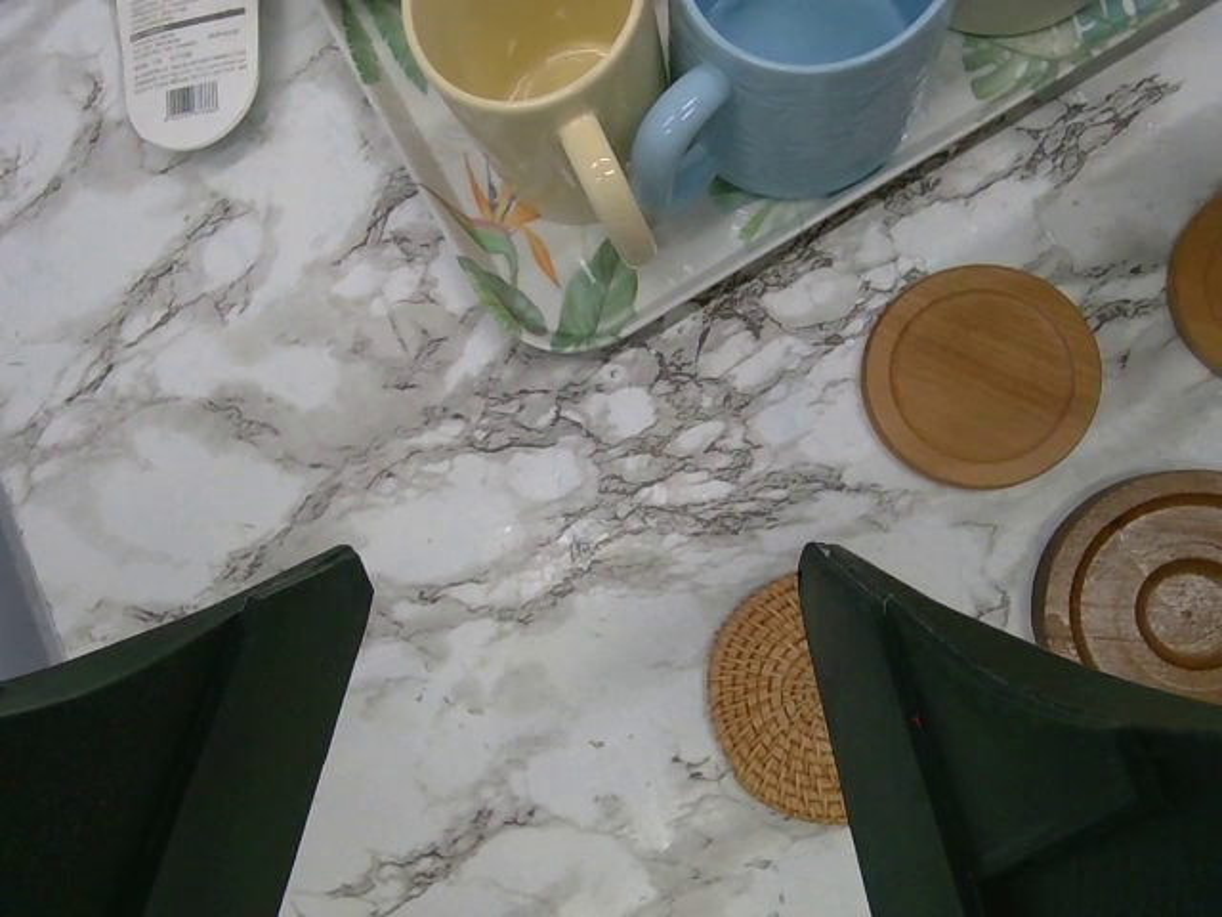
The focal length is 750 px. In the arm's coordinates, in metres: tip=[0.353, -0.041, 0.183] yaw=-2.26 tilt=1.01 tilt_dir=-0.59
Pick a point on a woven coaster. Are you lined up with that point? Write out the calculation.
Woven coaster: at (766, 705)
Going straight down, the gripper lands at: (659, 562)
Gap right in the image ≈ 0.042 m
Gap up in the image ≈ -0.057 m
Image right, in the arm's axes = (cos(yaw), sin(yaw)) = (cos(-2.26), sin(-2.26)) = (-0.636, -0.772)
Image up, in the arm's axes = (-sin(yaw), cos(yaw)) = (0.772, -0.636)
Move = gap right × image right + gap up × image up = 0.042 × (-0.636, -0.772) + (-0.057) × (0.772, -0.636) = (-0.071, 0.004) m
Target = tip + move = (0.353, -0.041) + (-0.071, 0.004) = (0.282, -0.037) m
Length of the move = √((-0.071)² + 0.004²) = 0.071 m
Lined up (within 0.02 m)? 0.071 ≥ 0.02, so no
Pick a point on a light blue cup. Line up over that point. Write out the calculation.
Light blue cup: at (791, 100)
Going straight down, the gripper lands at: (659, 562)
Gap right in the image ≈ 0.053 m
Gap up in the image ≈ 0.149 m
Image right, in the arm's axes = (cos(yaw), sin(yaw)) = (cos(-2.26), sin(-2.26)) = (-0.636, -0.772)
Image up, in the arm's axes = (-sin(yaw), cos(yaw)) = (0.772, -0.636)
Move = gap right × image right + gap up × image up = 0.053 × (-0.636, -0.772) + 0.149 × (0.772, -0.636) = (0.081, -0.136) m
Target = tip + move = (0.353, -0.041) + (0.081, -0.136) = (0.434, -0.177) m
Length of the move = √(0.081² + (-0.136)²) = 0.158 m
Lined up before the move (within 0.02 m)? 0.158 ≥ 0.02, so no
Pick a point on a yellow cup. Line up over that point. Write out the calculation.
Yellow cup: at (583, 90)
Going straight down, the gripper lands at: (659, 562)
Gap right in the image ≈ -0.012 m
Gap up in the image ≈ 0.145 m
Image right, in the arm's axes = (cos(yaw), sin(yaw)) = (cos(-2.26), sin(-2.26)) = (-0.636, -0.772)
Image up, in the arm's axes = (-sin(yaw), cos(yaw)) = (0.772, -0.636)
Move = gap right × image right + gap up × image up = -0.012 × (-0.636, -0.772) + 0.145 × (0.772, -0.636) = (0.120, -0.083) m
Target = tip + move = (0.353, -0.041) + (0.120, -0.083) = (0.473, -0.124) m
Length of the move = √(0.120² + (-0.083)²) = 0.146 m
Lined up before the move (within 0.02 m)? 0.146 ≥ 0.02, so no
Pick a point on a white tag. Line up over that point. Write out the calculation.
White tag: at (188, 48)
Going straight down, the gripper lands at: (659, 562)
Gap right in the image ≈ -0.215 m
Gap up in the image ≈ 0.239 m
Image right, in the arm's axes = (cos(yaw), sin(yaw)) = (cos(-2.26), sin(-2.26)) = (-0.636, -0.772)
Image up, in the arm's axes = (-sin(yaw), cos(yaw)) = (0.772, -0.636)
Move = gap right × image right + gap up × image up = -0.215 × (-0.636, -0.772) + 0.239 × (0.772, -0.636) = (0.321, 0.014) m
Target = tip + move = (0.353, -0.041) + (0.321, 0.014) = (0.674, -0.027) m
Length of the move = √(0.321² + 0.014²) = 0.321 m
Lined up before the move (within 0.02 m)? 0.321 ≥ 0.02, so no
